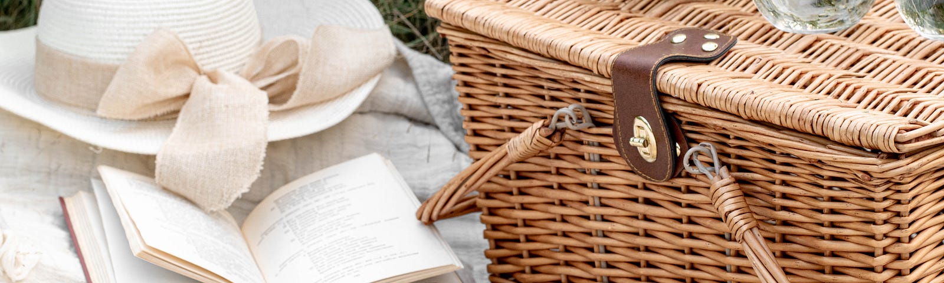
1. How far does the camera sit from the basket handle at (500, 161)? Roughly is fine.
Its depth is about 38 inches.
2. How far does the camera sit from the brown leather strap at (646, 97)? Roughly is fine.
Its depth is about 34 inches.
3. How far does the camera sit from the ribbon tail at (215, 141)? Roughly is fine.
Its depth is about 43 inches.
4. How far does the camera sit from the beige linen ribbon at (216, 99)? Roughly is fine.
Its depth is about 43 inches.
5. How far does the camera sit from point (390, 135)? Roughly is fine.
Its depth is about 49 inches.
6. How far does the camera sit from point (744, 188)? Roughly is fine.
Its depth is about 34 inches.
